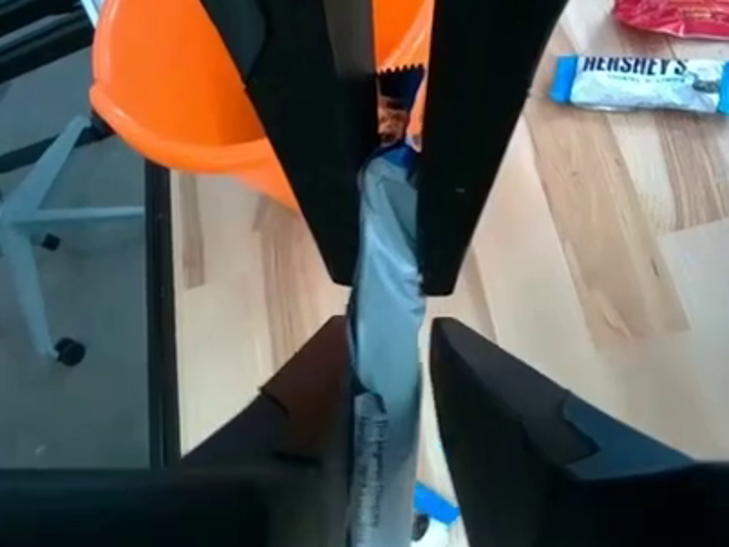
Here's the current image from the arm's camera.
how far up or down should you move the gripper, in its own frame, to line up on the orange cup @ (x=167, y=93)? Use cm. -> up by 2.6 cm
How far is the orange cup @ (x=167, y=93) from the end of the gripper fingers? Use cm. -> 22.8 cm
